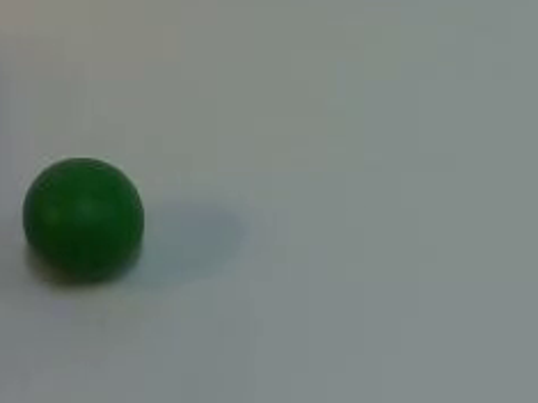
**Can you estimate how wide the green ball actually is? Roughly is fine.**
Probably around 4cm.

